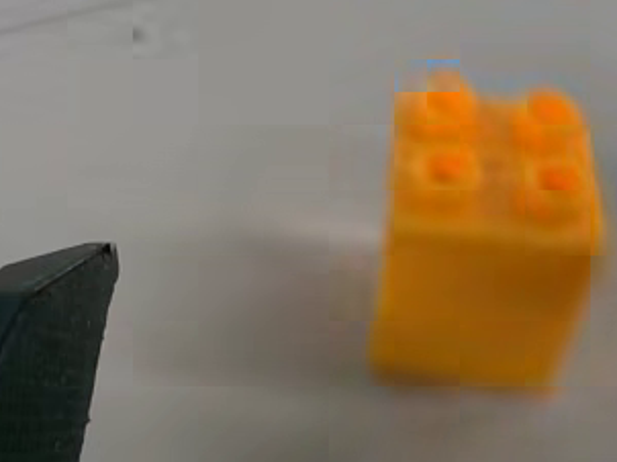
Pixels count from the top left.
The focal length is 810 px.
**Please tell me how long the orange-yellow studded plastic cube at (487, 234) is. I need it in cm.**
4.9

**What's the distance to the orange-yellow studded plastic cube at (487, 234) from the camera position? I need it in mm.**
117

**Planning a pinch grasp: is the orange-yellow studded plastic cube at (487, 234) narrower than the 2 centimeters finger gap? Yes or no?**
No

